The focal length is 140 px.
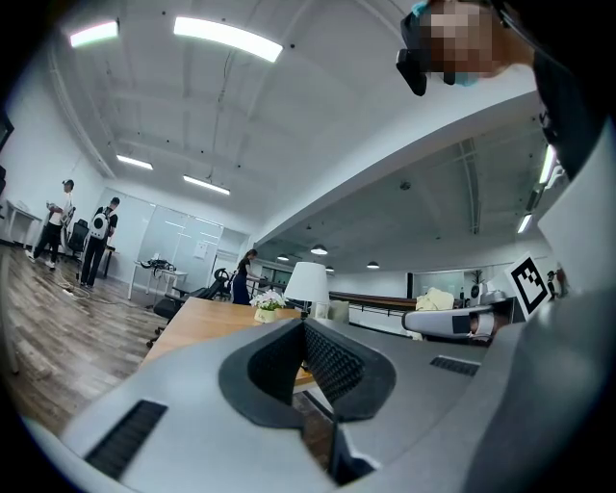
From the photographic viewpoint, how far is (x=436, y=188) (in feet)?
7.101

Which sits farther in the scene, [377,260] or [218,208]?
[377,260]

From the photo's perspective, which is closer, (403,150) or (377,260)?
(403,150)

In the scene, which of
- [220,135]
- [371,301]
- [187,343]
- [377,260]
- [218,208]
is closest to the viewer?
[187,343]

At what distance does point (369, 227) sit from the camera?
414.2 cm

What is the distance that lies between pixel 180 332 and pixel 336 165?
218.5 centimetres

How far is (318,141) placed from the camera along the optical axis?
2.473 metres

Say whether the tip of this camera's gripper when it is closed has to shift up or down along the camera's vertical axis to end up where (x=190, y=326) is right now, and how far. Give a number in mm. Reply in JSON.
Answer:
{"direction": "down", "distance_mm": 265}

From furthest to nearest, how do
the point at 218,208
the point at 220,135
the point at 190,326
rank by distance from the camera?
the point at 218,208, the point at 220,135, the point at 190,326

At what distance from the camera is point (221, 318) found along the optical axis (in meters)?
0.671

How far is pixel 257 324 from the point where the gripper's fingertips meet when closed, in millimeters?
761

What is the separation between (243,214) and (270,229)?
5.168ft

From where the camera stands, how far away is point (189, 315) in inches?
21.91

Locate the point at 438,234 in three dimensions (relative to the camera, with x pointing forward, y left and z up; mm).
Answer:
(3461, -3985, 382)

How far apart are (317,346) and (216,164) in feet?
15.261

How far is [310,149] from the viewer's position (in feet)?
8.805

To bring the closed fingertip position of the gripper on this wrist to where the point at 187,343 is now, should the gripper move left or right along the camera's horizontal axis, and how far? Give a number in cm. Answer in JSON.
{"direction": "left", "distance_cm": 37.7}

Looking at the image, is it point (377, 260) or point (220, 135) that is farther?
point (377, 260)

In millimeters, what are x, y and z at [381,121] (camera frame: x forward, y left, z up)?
(1236, -866, 1429)

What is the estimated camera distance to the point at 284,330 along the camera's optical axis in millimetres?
87

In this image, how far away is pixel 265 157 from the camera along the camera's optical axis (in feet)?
10.037

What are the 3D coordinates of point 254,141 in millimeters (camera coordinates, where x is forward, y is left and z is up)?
(2640, 1099, 2297)

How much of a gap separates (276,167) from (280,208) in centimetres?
107.3

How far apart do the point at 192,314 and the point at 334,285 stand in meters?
7.173

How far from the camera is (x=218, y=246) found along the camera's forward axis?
13.479 feet

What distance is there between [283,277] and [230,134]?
629.2 centimetres

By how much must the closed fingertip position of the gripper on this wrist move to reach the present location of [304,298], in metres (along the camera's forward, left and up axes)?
(0.449, 0.011, -0.149)
